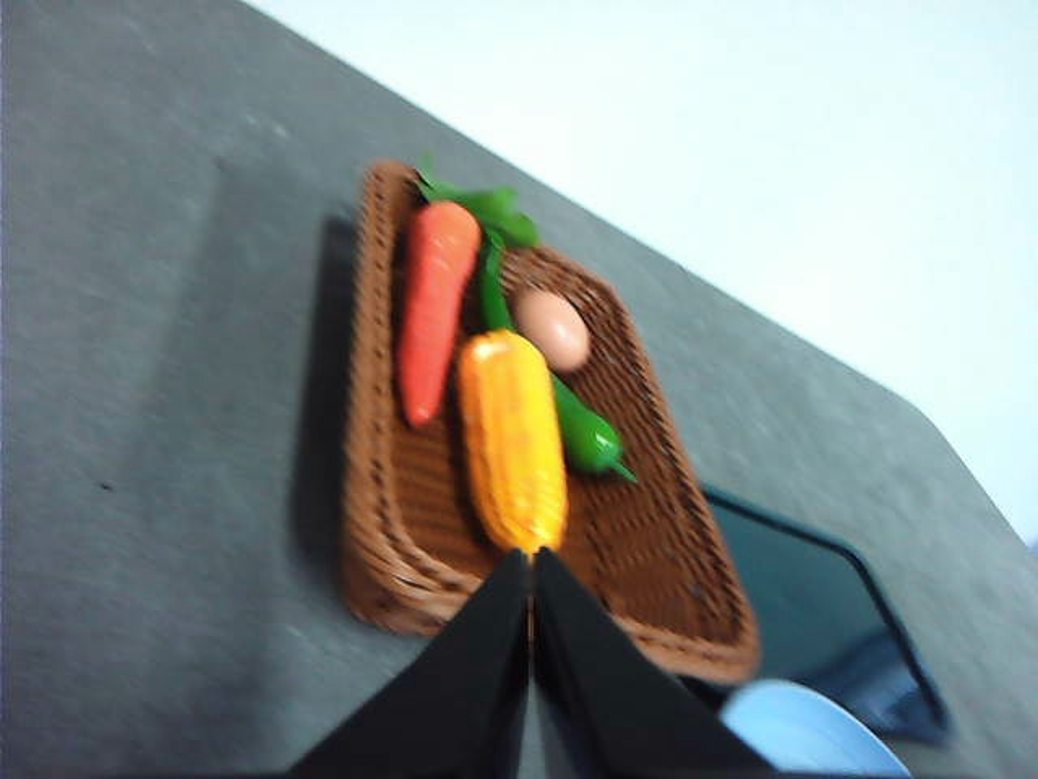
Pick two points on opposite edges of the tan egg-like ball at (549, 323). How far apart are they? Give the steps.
Physical span ≈ 6.2 cm
Edge pixels: (520, 291), (584, 362)
Apparent span = √((584 - 520)² + (362 - 291)²) = 96 px
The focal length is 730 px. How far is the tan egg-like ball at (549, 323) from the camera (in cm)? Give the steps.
Distance = focal length × physical span / apparent span = 730 × 6.2 / 96 = 47.1 cm
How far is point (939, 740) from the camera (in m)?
0.49
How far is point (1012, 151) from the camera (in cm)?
85.7
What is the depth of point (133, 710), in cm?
21.7
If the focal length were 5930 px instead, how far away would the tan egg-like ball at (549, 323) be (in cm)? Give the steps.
Distance = focal length × physical span / apparent span = 5930 × 6.2 / 96 = 383.0 cm
